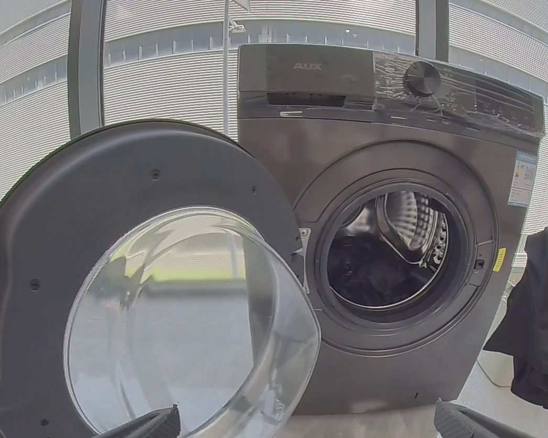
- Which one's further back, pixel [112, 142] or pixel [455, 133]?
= pixel [455, 133]
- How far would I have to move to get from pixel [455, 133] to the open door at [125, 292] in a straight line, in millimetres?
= 532
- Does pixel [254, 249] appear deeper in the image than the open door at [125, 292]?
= Yep
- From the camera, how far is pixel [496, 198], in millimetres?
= 436
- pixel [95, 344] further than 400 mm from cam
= Nope
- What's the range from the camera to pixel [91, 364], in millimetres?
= 190
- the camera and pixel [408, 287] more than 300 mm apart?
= Yep
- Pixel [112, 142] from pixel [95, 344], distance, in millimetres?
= 167
